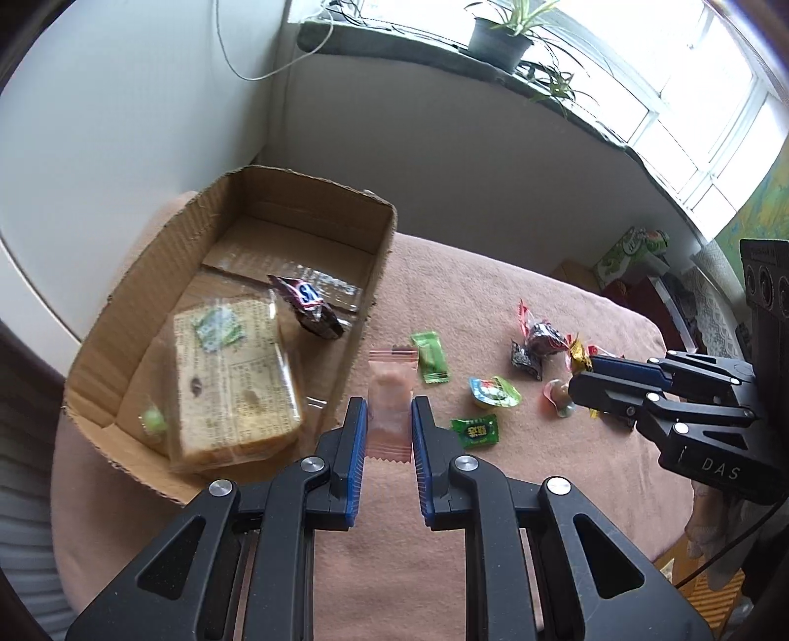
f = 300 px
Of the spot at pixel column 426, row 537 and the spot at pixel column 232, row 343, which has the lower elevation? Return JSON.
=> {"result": "spot at pixel column 426, row 537"}
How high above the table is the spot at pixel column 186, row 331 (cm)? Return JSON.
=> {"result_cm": 3.5}
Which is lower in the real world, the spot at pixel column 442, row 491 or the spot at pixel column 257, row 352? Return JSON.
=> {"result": "spot at pixel column 257, row 352"}
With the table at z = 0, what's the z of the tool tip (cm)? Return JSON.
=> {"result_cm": 8.7}
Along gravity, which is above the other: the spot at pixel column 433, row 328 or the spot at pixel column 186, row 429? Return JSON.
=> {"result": "spot at pixel column 186, row 429"}
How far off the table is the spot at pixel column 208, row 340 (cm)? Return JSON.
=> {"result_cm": 3.7}
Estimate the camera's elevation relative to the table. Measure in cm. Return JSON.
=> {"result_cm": 21.2}
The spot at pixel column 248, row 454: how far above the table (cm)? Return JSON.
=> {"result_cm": 3.5}
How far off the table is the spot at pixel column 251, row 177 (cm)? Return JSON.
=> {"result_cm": 5.2}
